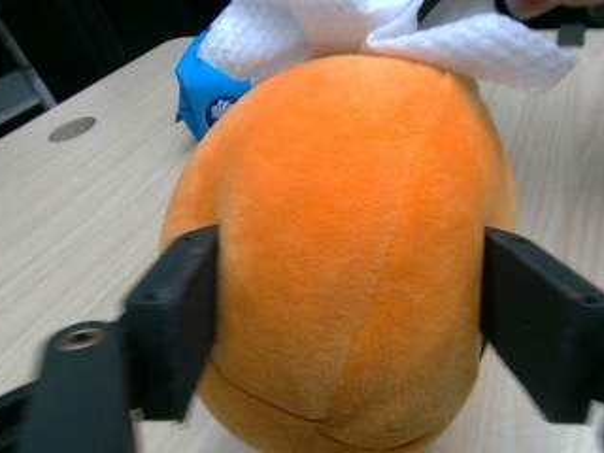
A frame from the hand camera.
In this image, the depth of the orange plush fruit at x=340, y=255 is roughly 7.6 centimetres.
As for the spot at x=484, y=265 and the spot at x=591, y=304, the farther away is the spot at x=484, y=265.
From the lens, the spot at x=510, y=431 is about 14.5 centimetres away.
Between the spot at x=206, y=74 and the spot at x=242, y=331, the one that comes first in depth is the spot at x=242, y=331.
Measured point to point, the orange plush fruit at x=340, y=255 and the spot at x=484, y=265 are 3.6 centimetres apart.
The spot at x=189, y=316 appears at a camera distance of 7.1 centimetres.
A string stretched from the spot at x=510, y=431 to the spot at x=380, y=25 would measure 14.3 centimetres.
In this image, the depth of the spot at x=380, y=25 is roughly 9.7 centimetres.
